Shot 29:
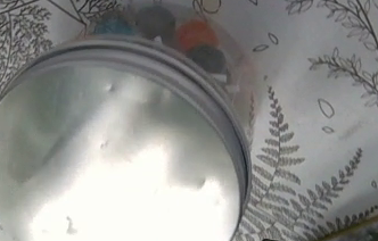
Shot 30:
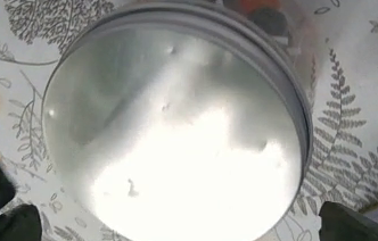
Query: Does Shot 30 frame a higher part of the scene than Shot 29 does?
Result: No
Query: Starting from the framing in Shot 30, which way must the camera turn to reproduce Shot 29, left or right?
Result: Right
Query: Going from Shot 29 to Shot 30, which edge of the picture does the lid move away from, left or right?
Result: Left
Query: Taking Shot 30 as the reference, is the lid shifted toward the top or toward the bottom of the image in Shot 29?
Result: Toward the bottom
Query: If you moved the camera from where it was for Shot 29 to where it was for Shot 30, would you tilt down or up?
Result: Down
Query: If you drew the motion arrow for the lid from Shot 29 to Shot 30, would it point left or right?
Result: Right
